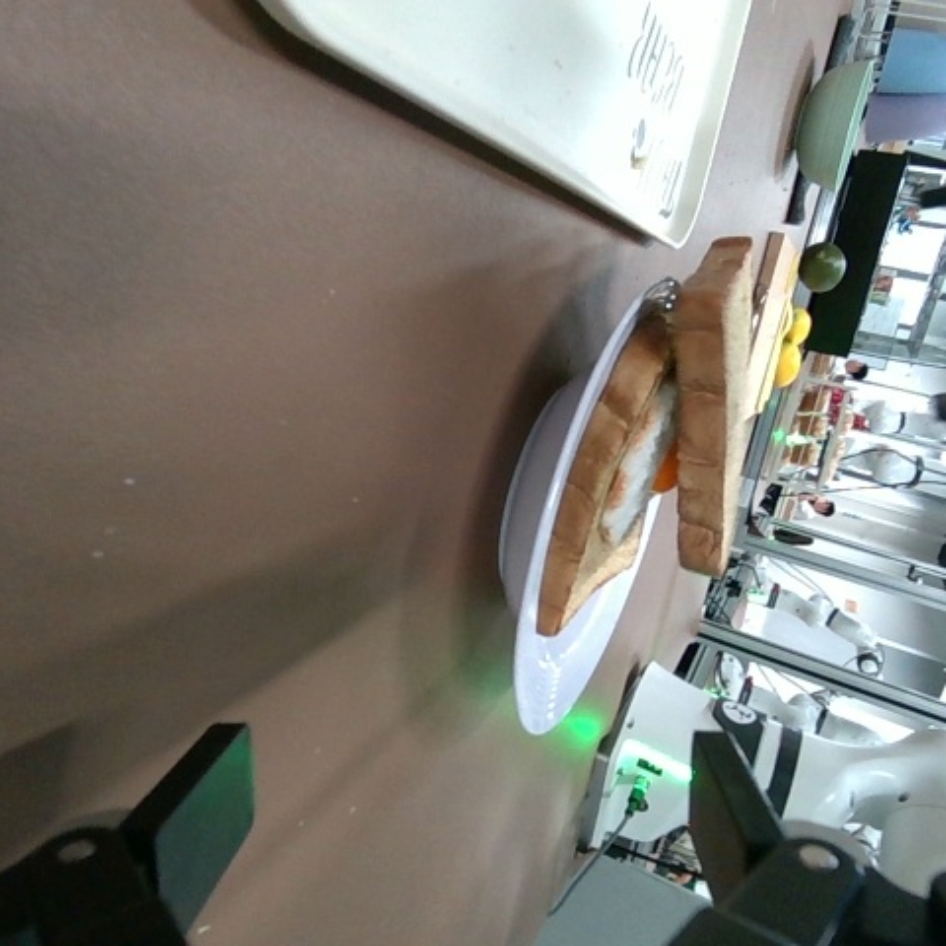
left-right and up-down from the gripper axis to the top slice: right 8.6cm, then up 8.1cm
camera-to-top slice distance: 29.7cm
